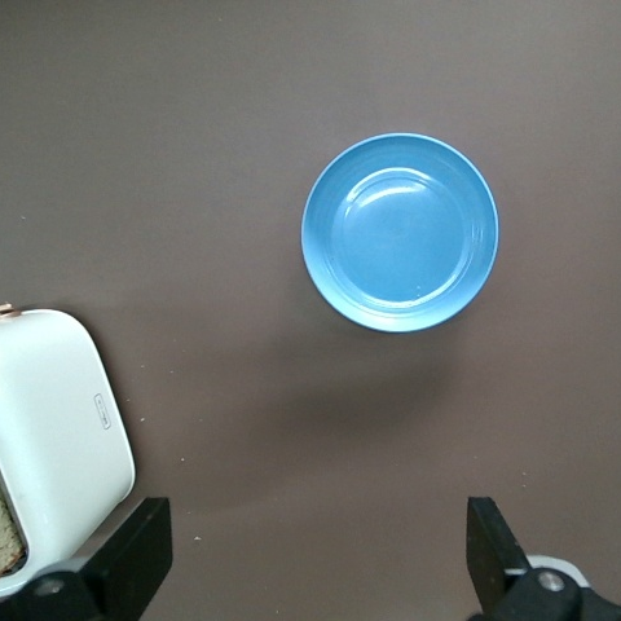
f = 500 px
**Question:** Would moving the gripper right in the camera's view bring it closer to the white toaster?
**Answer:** No.

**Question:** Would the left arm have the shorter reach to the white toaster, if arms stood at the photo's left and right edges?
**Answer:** Yes.

